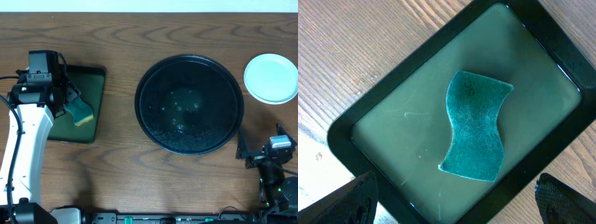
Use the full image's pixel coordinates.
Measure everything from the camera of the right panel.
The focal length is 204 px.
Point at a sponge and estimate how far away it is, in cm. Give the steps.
Position in the image: (474, 126)
Edges: (467, 178), (482, 75)
Span in pixels = sqrt((482 - 467)^2 + (178 - 75)^2) = 104 px
Physical span: about 11.4 cm
Depth = focal length * physical span / span in pixels = 204 * 11.4 / 104 = 22.4 cm
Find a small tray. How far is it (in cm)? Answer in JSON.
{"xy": [562, 51], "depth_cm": 24.3}
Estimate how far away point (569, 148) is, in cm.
26.6
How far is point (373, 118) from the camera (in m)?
0.242
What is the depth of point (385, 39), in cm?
24.6
